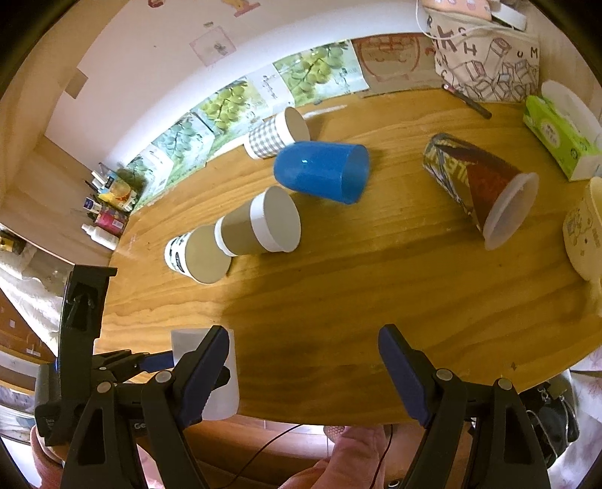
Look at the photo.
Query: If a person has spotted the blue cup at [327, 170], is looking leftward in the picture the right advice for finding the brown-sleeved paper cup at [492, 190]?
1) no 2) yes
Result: 1
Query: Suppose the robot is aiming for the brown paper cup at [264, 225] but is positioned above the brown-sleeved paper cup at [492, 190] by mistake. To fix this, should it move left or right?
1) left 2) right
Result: 1
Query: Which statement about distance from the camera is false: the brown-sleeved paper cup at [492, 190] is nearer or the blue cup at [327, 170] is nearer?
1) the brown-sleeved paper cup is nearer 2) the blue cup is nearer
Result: 2
